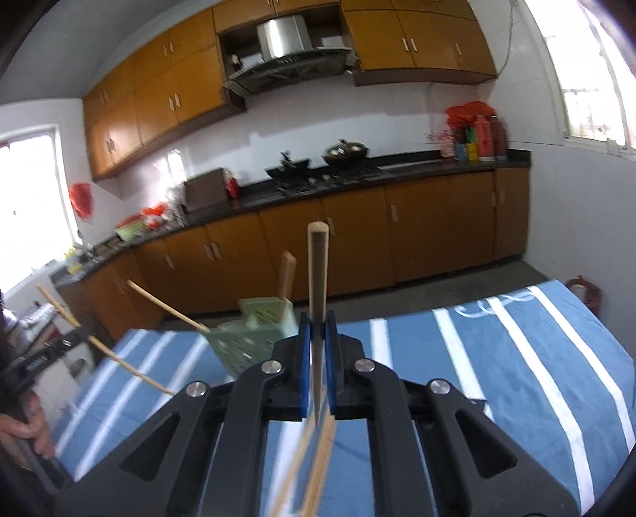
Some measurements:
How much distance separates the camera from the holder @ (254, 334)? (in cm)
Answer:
29.9
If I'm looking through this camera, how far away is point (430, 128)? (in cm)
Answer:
162.0
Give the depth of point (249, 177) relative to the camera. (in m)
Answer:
1.861
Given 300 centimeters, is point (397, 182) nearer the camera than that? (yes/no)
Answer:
yes
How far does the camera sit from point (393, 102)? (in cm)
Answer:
156.6
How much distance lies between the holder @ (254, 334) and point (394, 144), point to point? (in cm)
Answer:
185.4
